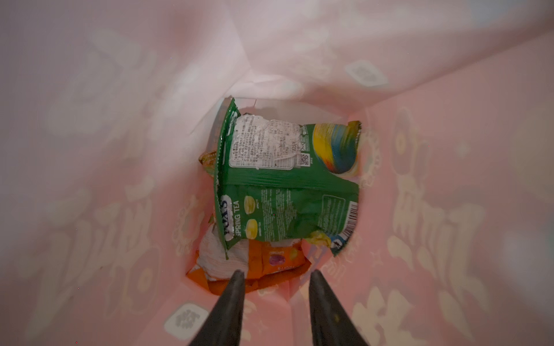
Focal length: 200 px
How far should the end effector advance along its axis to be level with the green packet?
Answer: I'd say 86mm.
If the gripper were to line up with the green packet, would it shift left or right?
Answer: I'd say right.
